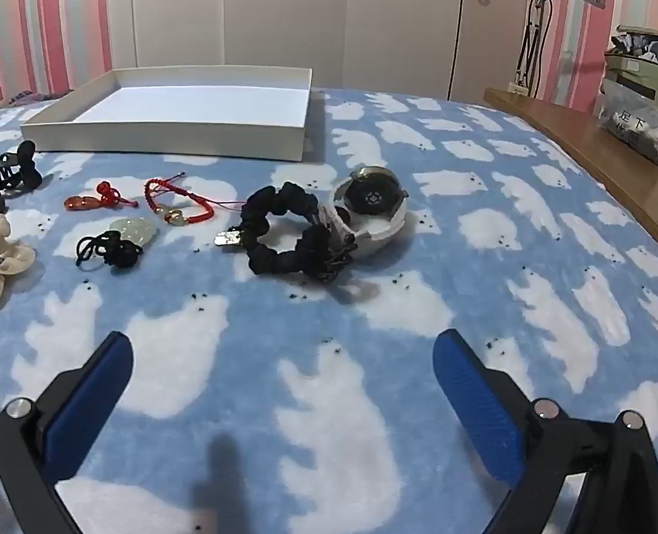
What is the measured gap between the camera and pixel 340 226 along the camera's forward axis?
0.210 meters

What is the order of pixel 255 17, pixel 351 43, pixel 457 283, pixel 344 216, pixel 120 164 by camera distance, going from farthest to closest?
1. pixel 351 43
2. pixel 255 17
3. pixel 120 164
4. pixel 344 216
5. pixel 457 283

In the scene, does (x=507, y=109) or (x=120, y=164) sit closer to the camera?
(x=120, y=164)

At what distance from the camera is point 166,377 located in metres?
0.158

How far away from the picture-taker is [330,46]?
1059 millimetres

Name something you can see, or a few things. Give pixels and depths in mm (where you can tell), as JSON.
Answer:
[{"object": "wooden ledge", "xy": [622, 174]}, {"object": "watch", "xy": [372, 198], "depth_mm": 268}, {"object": "black scrunchie", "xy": [289, 230]}]

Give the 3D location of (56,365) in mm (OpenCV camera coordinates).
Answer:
(-138, 57, 146)

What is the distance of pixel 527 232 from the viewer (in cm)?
28.2

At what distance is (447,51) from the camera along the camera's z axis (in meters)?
1.093

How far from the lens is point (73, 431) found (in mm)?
62

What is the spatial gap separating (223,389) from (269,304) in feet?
0.192

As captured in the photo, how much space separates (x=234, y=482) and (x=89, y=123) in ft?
1.146

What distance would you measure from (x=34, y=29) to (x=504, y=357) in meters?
2.325

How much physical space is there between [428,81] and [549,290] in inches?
46.33

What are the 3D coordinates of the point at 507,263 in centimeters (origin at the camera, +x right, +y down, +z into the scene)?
(13.5, 0.1, 25.0)

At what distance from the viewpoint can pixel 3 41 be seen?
1.115 metres

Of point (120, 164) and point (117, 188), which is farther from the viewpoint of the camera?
point (120, 164)

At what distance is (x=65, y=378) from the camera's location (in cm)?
7.0
